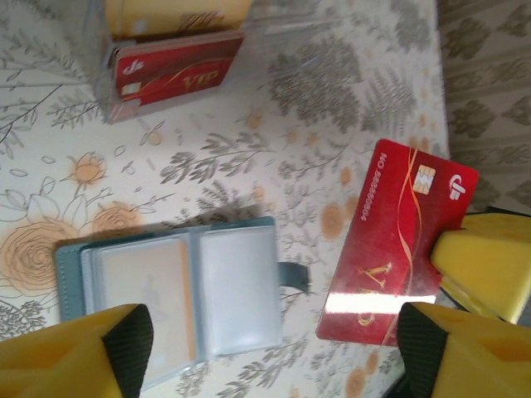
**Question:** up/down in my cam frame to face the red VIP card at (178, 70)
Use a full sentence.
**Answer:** In the wrist camera image, pointing straight at the red VIP card at (178, 70) requires the gripper to move up.

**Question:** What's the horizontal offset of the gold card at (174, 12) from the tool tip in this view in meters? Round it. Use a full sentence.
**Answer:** The left-right offset of the gold card at (174, 12) with respect to the end effector is 0.05 meters left.

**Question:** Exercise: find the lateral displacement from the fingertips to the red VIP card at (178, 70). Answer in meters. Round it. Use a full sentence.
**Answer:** The side offset from the fingertips to the red VIP card at (178, 70) works out to 0.06 meters left.

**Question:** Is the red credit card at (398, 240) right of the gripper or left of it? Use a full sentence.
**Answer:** Compared with the jaws, the red credit card at (398, 240) is off to the right.

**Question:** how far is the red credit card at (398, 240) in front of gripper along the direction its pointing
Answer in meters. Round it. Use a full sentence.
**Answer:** The gripper's remaining advance to be level with the red credit card at (398, 240) is 0.04 meters.

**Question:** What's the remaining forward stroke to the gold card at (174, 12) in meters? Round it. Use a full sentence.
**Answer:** Counting only the direction the gripper points, the gold card at (174, 12) is ahead of the jaw tips by 0.13 meters.

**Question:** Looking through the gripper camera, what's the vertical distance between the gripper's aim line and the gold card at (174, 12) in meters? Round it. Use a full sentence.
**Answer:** In end-effector coordinates, the vertical delta from the gripper's pointing axis to the gold card at (174, 12) is 0.09 meters up.

